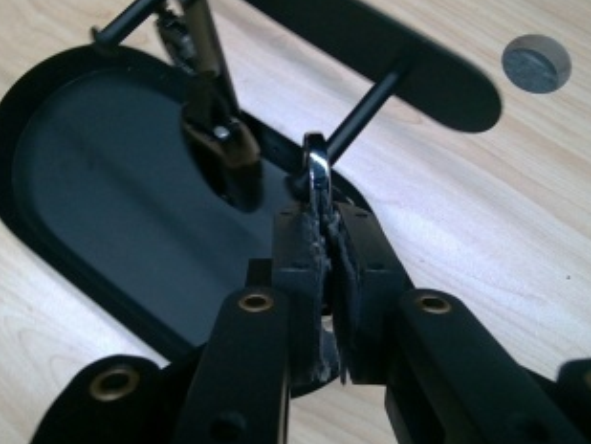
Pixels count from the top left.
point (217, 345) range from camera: 6 centimeters
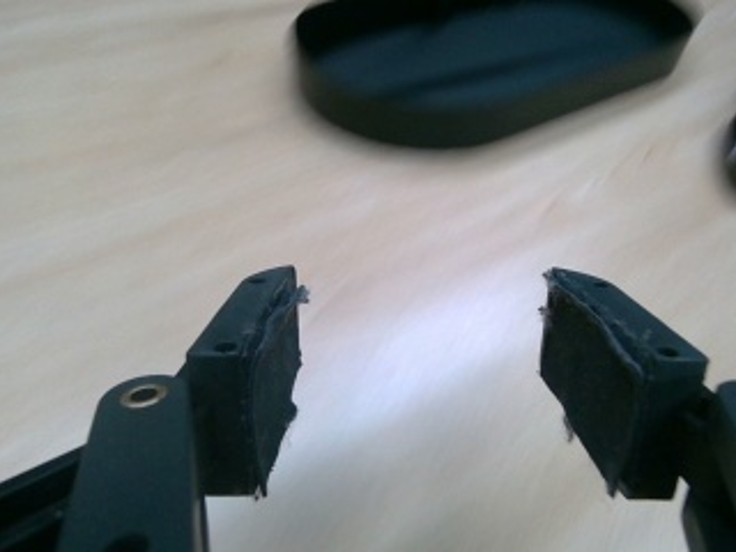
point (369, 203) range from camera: 24 centimeters
